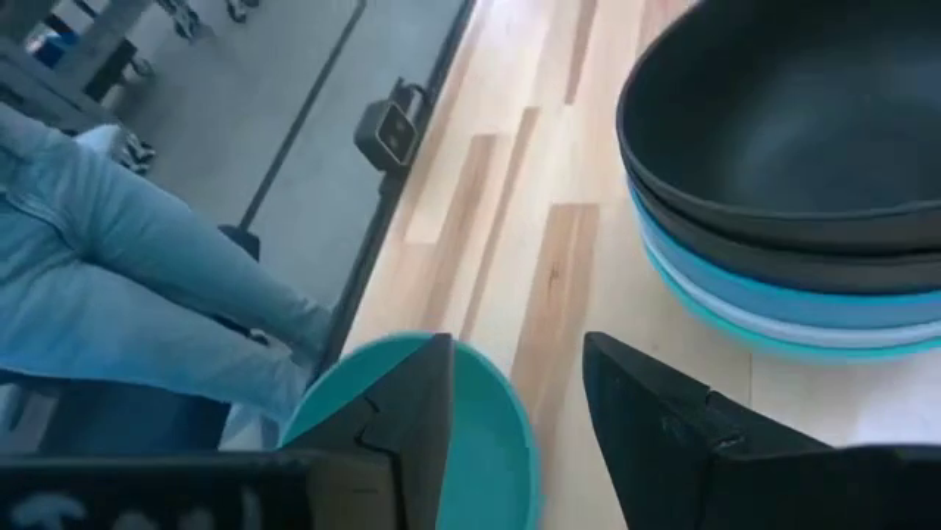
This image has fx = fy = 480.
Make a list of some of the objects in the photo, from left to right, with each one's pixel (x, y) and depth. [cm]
teal bowl: [491, 482]; 27.0 cm
light blue bowl: [769, 301]; 16.6 cm
black bowl: [815, 125]; 22.4 cm
black bowl: [909, 273]; 13.6 cm

